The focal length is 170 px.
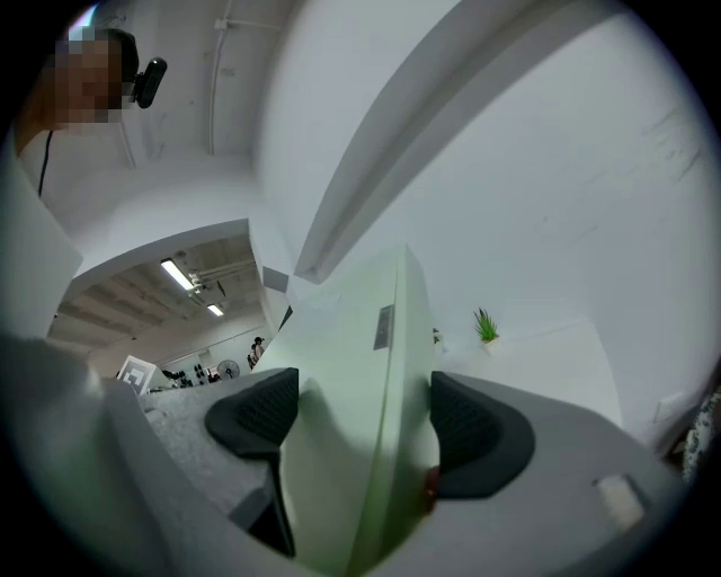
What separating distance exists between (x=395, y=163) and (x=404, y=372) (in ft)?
2.041

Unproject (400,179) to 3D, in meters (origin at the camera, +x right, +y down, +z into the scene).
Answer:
(0.126, -0.356, 0.500)

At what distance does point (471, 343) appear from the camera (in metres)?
0.479

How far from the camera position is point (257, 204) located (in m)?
1.242

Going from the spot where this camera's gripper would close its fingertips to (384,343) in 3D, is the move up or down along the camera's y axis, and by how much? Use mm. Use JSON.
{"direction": "up", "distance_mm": 22}

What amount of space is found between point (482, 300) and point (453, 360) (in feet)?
0.725

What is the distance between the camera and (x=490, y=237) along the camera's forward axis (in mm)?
362

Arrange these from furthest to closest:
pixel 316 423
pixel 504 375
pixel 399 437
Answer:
pixel 504 375, pixel 316 423, pixel 399 437

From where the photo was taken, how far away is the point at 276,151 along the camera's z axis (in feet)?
2.765

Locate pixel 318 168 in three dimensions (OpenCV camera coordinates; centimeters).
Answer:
(-16.7, -45.3, 55.9)

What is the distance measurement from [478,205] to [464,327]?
359 mm

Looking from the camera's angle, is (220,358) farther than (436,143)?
Yes

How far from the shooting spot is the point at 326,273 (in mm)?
1108

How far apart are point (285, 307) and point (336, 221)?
159.0 centimetres

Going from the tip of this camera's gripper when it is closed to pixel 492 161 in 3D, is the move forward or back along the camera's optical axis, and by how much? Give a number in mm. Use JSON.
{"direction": "forward", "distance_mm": 183}

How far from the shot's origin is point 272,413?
2.45 inches

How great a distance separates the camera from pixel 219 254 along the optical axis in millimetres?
2881

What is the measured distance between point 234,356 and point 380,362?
6.970 metres

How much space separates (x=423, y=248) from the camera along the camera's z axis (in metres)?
0.527

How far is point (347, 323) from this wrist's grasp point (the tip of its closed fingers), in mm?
31

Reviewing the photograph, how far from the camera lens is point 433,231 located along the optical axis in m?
0.480

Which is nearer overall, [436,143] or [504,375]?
[504,375]

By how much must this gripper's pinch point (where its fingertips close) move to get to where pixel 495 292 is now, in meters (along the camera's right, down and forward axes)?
(0.364, -0.040, 0.284)

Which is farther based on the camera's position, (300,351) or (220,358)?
(220,358)

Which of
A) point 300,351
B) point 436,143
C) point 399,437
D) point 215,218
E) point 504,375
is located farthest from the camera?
point 215,218

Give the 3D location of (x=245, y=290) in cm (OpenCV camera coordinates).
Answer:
(-344.6, 7.4, 443.9)

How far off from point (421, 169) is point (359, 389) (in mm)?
568
